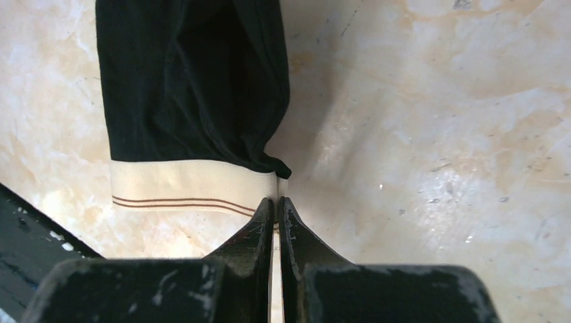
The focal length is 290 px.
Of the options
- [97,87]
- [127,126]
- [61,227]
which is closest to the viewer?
[127,126]

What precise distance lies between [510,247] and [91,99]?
296 mm

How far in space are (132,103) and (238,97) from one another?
8.6 centimetres

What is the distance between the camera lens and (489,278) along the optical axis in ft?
0.51

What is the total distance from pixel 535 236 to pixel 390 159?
81 millimetres

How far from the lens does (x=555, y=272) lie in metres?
0.15

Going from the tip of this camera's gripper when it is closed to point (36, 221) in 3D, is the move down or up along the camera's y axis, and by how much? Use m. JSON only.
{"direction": "down", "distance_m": 0.033}

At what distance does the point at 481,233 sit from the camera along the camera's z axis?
0.507 ft

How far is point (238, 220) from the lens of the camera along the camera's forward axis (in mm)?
199

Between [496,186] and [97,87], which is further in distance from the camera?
[97,87]

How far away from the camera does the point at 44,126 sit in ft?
0.81

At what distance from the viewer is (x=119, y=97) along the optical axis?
19.7 cm

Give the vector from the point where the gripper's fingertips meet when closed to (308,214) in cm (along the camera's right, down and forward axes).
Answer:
(1.8, 1.2, 3.5)

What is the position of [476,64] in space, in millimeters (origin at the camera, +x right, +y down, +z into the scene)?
(96, -50, 145)

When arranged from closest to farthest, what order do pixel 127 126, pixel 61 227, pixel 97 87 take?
pixel 127 126 < pixel 97 87 < pixel 61 227

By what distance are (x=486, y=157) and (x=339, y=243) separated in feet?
0.31

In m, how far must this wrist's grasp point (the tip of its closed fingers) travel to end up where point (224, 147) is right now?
0.04

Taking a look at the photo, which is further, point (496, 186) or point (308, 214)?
point (308, 214)

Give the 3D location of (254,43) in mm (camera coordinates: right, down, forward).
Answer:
(-15, -57, 137)

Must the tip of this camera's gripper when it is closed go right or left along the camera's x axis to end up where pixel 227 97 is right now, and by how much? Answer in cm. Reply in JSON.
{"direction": "left", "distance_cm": 2.7}

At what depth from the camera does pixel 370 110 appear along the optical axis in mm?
164

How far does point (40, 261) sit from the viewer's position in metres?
0.27

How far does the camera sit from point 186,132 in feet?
0.60

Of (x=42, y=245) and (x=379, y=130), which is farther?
(x=42, y=245)

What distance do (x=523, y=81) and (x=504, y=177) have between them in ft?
0.16

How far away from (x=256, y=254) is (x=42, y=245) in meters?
0.29

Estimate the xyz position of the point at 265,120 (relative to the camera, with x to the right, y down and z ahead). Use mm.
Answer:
(-10, -21, 147)
